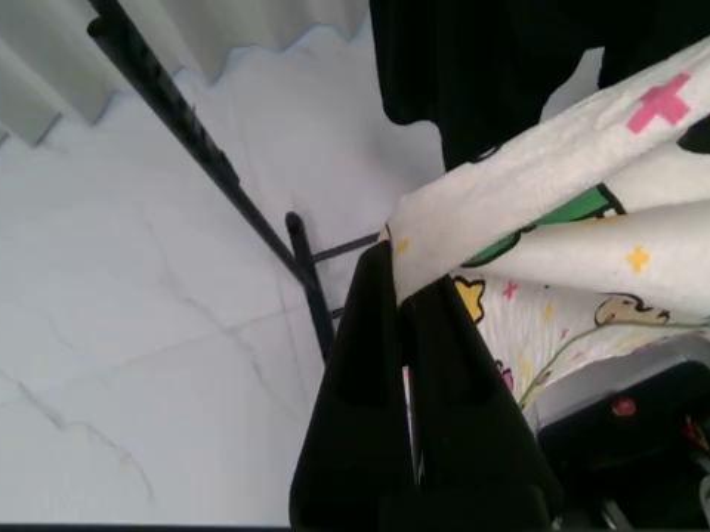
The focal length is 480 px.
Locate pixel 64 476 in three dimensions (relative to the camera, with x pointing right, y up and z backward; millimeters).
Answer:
(-620, -451, -1018)

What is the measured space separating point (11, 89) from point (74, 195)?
0.30 meters

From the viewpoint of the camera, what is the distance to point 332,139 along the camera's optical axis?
1.23 metres

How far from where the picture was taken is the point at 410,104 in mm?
701

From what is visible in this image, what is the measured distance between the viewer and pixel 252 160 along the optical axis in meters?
1.25

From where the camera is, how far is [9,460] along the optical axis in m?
1.05

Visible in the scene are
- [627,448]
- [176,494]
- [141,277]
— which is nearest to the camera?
[627,448]

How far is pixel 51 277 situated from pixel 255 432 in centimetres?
66.8

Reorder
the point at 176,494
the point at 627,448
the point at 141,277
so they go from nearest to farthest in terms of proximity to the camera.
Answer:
the point at 627,448 < the point at 176,494 < the point at 141,277

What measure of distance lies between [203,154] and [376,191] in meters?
0.63

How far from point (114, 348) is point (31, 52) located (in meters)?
0.73

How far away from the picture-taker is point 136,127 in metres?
1.32

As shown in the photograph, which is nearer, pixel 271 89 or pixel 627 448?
pixel 627 448

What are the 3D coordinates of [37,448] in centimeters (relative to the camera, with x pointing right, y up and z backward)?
(-69.8, -40.3, -104.9)

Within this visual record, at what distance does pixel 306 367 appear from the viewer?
102.6 centimetres

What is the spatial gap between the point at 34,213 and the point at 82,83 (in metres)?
0.37

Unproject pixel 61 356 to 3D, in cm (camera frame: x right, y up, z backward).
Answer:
(-68.4, -21.3, -111.6)

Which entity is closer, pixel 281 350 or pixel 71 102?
pixel 281 350

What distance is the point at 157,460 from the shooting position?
1006 millimetres

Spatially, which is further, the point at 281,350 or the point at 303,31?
the point at 303,31

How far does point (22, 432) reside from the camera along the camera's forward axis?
1.07 meters

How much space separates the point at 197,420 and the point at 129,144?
2.545ft

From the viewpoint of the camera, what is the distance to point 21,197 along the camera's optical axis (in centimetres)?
129.3
